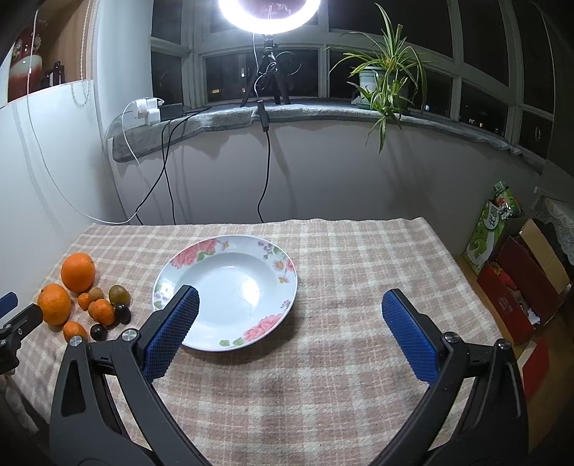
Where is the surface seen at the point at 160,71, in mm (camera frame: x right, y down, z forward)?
(-605, -730, 719)

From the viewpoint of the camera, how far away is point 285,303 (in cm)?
22.1

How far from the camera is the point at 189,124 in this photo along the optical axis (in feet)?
1.411

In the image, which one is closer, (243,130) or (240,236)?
(240,236)

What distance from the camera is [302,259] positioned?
322mm

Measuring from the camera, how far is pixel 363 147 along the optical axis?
463mm

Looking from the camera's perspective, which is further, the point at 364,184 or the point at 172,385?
the point at 364,184

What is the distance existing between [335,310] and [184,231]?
30.3cm

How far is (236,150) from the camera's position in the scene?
1.562 ft

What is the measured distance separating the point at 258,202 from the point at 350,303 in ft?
1.211

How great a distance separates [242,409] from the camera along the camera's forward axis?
0.146 m

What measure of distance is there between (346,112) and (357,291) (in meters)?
0.364

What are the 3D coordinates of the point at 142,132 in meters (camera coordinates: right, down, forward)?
(-0.371, -0.238, 0.435)

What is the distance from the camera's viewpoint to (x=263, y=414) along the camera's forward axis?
0.467ft

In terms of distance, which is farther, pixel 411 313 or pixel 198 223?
pixel 198 223

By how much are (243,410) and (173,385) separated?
0.077 meters

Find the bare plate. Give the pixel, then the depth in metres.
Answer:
(229, 247), 0.309 metres

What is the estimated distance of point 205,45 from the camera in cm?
83.8
